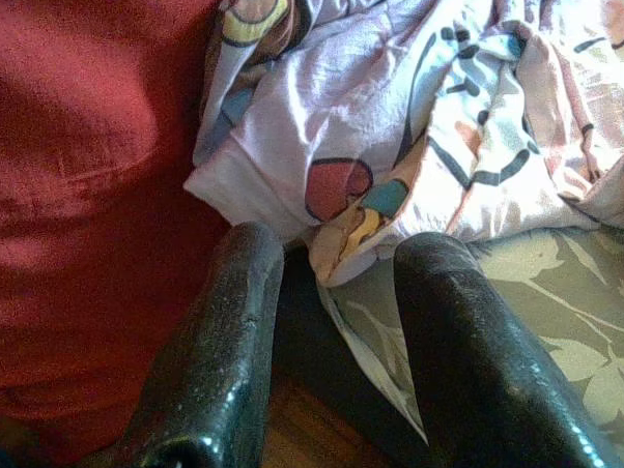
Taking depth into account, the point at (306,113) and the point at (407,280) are 23.2 centimetres apart.
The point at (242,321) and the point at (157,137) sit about 25.8 centimetres from each other.
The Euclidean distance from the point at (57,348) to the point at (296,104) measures 29.9 centimetres.
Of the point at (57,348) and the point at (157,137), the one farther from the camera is the point at (57,348).
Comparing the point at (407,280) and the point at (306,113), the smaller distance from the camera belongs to the point at (407,280).
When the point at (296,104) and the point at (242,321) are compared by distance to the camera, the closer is the point at (242,321).
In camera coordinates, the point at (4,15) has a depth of 15.7 centimetres.
